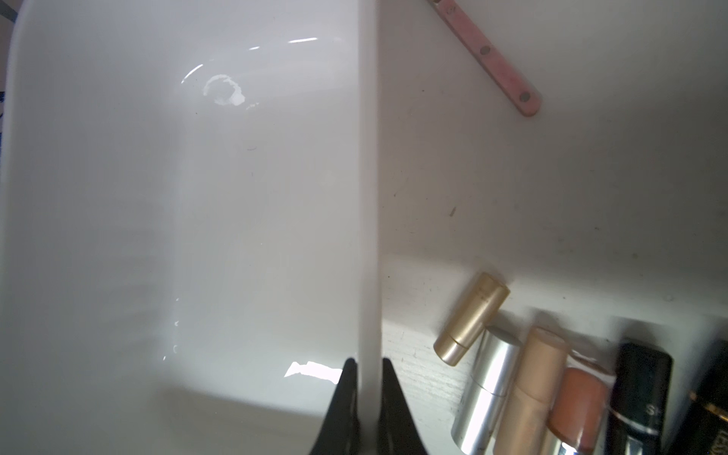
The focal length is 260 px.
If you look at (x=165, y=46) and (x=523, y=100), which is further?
(x=523, y=100)

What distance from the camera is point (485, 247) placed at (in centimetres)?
18.6

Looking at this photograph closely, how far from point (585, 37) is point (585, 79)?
0.027m

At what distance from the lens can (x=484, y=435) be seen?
164 millimetres

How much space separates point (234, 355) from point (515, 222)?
7.74 inches

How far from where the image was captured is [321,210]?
0.442ft

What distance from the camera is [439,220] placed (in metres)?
0.202

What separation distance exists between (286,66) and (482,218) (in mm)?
158

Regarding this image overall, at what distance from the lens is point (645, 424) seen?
131mm

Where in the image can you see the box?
(368, 177)

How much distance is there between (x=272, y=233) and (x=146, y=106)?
0.095 metres

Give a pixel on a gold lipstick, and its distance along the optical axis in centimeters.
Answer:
(471, 317), 17.1 centimeters

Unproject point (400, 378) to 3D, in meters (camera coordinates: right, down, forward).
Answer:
(0.029, 0.117, 0.208)

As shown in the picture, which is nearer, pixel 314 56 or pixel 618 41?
pixel 314 56

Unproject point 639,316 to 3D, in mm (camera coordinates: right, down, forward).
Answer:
(157, 49, 147)

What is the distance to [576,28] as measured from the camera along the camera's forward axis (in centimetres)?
17.1

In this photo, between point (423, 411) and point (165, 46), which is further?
point (423, 411)

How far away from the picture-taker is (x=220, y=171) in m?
0.152

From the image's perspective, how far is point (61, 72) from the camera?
0.370 ft
